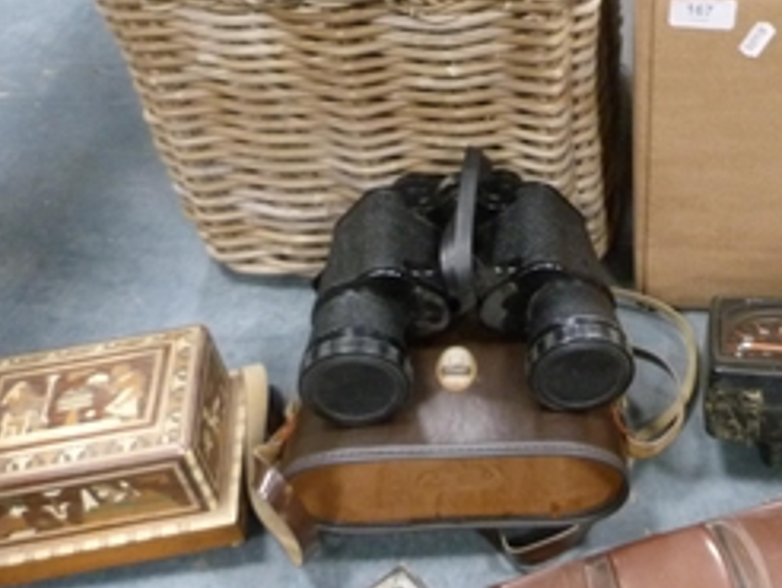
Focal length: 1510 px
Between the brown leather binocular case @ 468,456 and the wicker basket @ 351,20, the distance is 9.8 inches.
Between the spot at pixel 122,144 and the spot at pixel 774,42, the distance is 21.0 inches.
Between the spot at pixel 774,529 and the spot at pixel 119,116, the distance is 23.9 inches.
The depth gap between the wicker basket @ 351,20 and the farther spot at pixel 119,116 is 12.3 inches.
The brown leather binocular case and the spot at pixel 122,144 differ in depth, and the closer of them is the brown leather binocular case.
